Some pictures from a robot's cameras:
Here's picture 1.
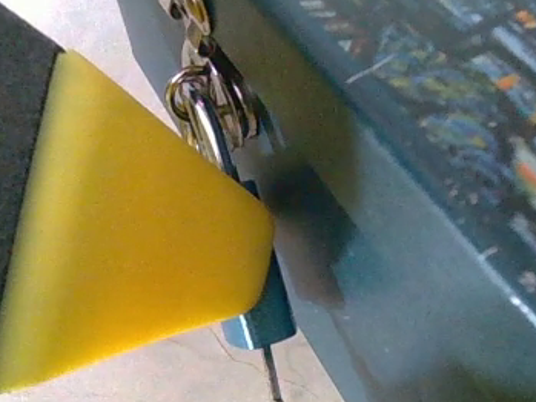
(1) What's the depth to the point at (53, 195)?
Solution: 6.2 cm
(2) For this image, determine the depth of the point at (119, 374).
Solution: 19.2 cm
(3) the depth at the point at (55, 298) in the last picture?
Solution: 6.2 cm
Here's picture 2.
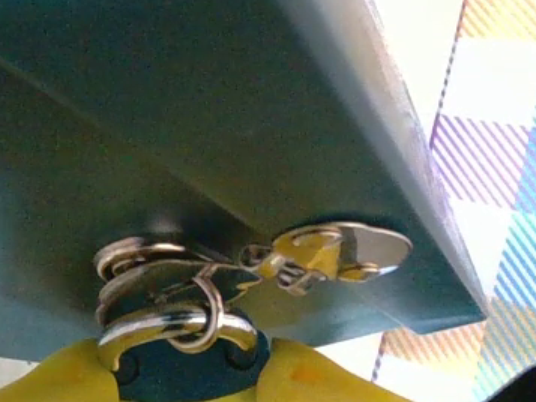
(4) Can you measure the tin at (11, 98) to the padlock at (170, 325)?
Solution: 3.9 cm
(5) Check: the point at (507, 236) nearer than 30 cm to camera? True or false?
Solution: false
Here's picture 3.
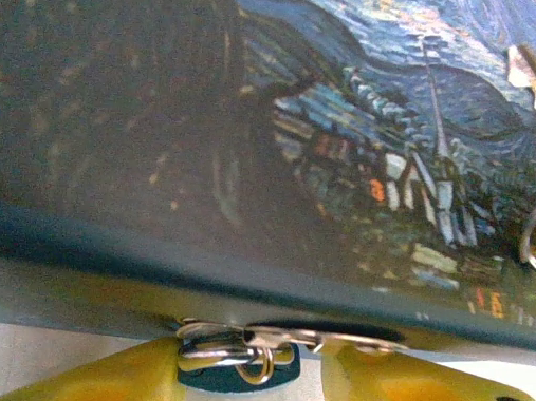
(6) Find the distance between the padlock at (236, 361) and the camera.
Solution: 8.3 cm
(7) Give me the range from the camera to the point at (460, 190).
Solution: 7.1 cm
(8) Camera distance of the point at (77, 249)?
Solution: 3.8 cm
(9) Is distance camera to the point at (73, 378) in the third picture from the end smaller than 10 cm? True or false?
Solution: false
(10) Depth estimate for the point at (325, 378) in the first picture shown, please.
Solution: 16.3 cm
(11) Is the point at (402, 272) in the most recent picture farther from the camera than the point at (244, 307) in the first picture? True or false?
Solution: false
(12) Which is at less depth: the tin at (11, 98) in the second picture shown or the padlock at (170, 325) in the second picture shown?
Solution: the tin
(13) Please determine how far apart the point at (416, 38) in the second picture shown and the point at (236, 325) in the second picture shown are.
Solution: 45.2 cm
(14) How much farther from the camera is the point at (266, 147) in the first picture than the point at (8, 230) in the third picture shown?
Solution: 6.3 cm
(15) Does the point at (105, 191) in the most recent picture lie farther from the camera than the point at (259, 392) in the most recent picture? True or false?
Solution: false
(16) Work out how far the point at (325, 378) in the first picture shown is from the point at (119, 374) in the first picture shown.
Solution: 7.1 cm
